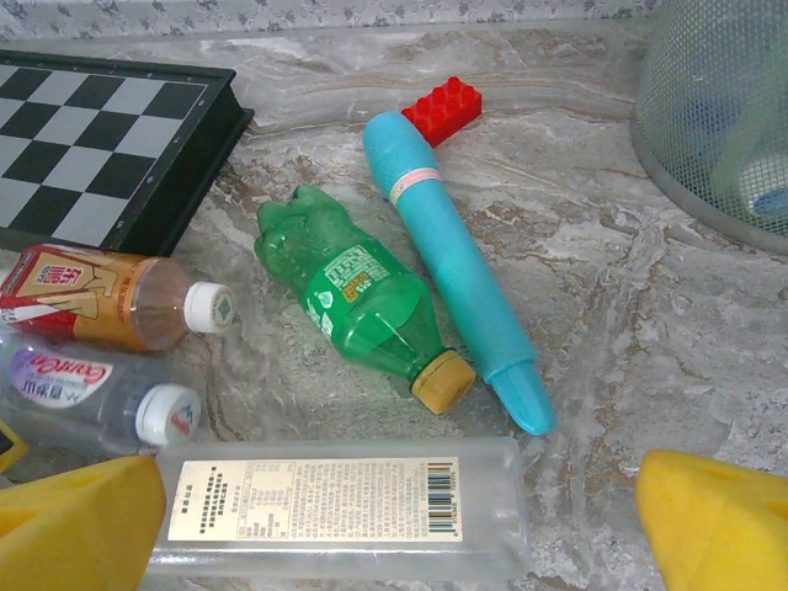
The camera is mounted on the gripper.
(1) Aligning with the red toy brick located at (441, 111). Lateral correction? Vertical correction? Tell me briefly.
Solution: Go 3.4 centimetres to the right and 4.4 centimetres up.
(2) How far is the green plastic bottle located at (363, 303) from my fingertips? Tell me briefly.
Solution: Distance is 15.5 centimetres.
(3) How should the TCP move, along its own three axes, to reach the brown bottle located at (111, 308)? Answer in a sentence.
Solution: It's 16.1 centimetres to the left, 4.9 centimetres down and 17.2 centimetres forward in the gripper's frame.
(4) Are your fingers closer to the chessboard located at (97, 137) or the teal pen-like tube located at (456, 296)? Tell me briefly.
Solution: Looks like the teal pen-like tube.
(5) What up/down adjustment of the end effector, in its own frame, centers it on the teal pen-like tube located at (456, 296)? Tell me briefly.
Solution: You'd move 4.5 centimetres down.
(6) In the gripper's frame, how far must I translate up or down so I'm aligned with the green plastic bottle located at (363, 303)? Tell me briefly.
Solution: The gripper should go 3.6 centimetres down.
